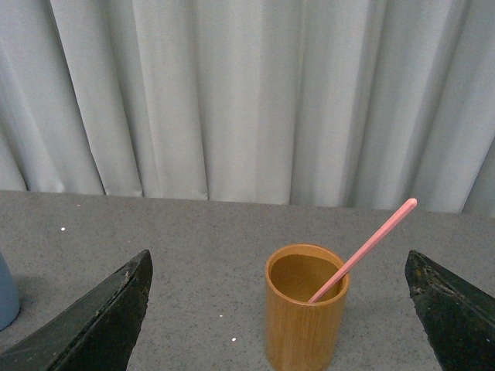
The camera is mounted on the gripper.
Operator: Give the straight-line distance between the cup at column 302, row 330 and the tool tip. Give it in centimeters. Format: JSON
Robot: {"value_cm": 22.9}
